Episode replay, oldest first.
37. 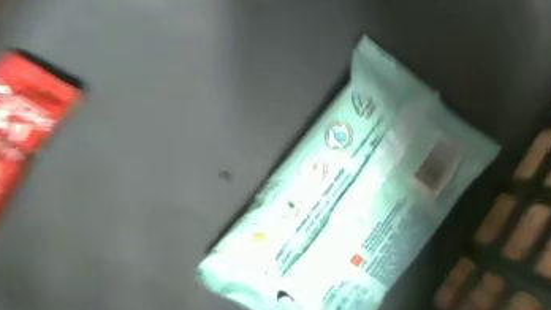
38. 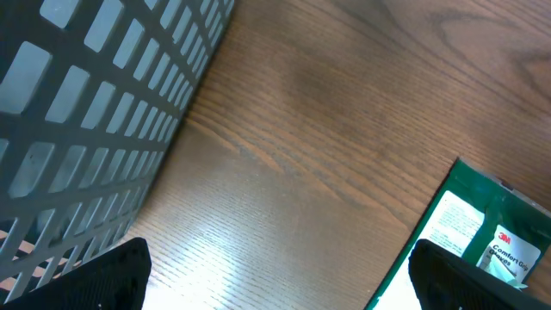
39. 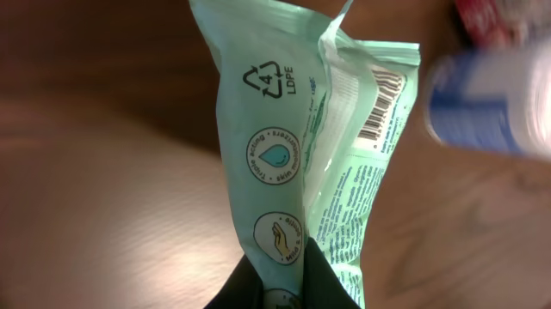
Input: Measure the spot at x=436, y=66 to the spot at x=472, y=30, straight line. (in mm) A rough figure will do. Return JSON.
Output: {"estimate_mm": 39}
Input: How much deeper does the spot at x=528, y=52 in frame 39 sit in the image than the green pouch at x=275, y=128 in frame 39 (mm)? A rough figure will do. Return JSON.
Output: {"estimate_mm": 97}
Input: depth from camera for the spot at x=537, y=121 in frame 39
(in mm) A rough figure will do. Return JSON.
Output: {"estimate_mm": 160}
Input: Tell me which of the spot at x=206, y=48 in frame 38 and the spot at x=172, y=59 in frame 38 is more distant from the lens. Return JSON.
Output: {"estimate": "spot at x=206, y=48 in frame 38"}
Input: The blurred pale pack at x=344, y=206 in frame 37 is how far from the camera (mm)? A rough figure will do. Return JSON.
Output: {"estimate_mm": 235}
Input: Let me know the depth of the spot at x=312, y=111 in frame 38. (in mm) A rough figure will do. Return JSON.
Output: {"estimate_mm": 339}
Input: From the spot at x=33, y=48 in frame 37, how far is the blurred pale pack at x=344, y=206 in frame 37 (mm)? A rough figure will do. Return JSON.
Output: {"estimate_mm": 158}
